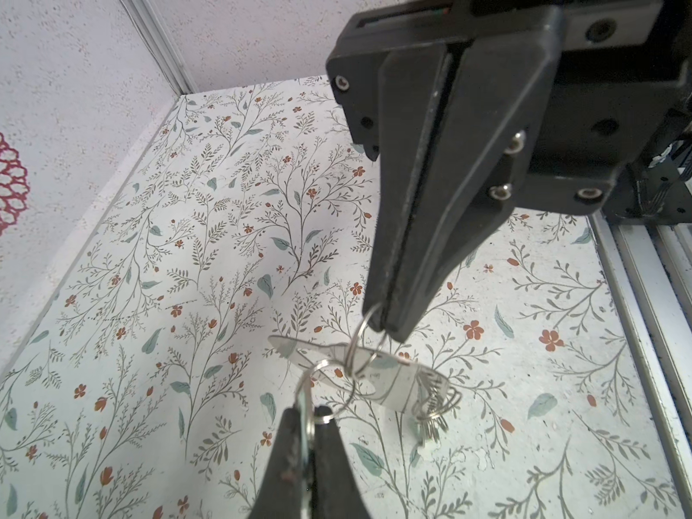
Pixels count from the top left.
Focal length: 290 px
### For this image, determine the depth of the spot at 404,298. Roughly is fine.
It's about 8 cm away.

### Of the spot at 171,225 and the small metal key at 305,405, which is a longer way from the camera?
The spot at 171,225 is farther.

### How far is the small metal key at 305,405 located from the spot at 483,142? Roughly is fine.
Approximately 8 cm.

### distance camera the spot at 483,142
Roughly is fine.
Looks like 8 cm.

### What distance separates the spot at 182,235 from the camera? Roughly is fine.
Approximately 42 cm.

